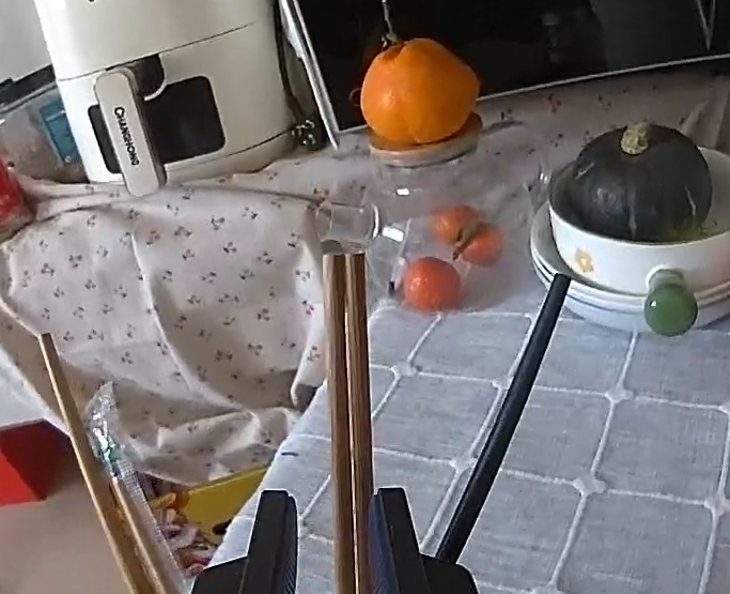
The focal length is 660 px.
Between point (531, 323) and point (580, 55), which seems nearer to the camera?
point (531, 323)

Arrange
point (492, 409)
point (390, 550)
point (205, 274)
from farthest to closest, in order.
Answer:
point (205, 274) → point (492, 409) → point (390, 550)

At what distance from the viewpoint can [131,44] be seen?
1.760 feet

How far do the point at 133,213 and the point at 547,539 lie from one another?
47.9 cm

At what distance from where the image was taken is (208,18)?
548 mm

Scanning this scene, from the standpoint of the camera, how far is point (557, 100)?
0.523m

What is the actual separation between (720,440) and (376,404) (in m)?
0.214

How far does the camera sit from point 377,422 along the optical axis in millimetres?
407

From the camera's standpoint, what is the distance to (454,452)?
1.209 feet

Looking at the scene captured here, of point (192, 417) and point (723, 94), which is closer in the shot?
point (723, 94)

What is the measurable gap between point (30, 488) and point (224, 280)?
579mm

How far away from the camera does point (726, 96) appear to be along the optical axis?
0.526m

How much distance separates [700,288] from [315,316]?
35.2 centimetres

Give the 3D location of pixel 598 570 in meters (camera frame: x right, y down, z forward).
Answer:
(0.111, 0.126, 0.277)

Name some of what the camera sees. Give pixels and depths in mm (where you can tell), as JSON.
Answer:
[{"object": "dark squash", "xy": [637, 222], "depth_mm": 385}, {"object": "glass jar", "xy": [439, 222]}]

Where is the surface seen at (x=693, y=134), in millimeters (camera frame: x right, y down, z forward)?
(303, -153, 543)

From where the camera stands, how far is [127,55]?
541mm

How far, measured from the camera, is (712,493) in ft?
0.956
